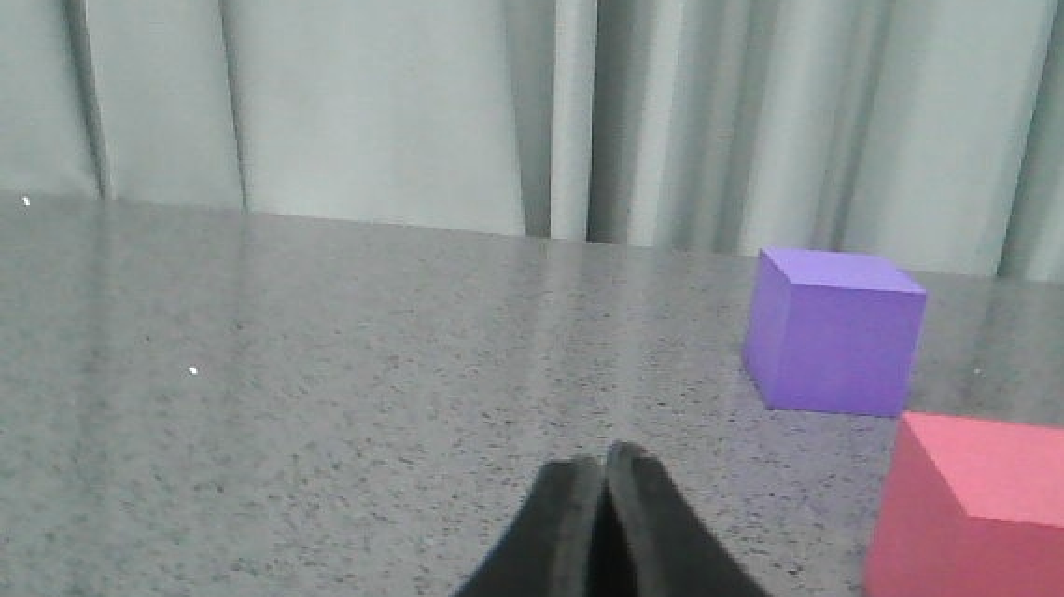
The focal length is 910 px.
From the lens, the purple cube at (835, 316) is about 399mm away.
The distance of the purple cube at (835, 316) from the dusty pink-red foam cube at (1031, 564) is about 184mm.
The depth of the dusty pink-red foam cube at (1031, 564) is 224mm.
The purple cube at (835, 316) is approximately 79mm in width.
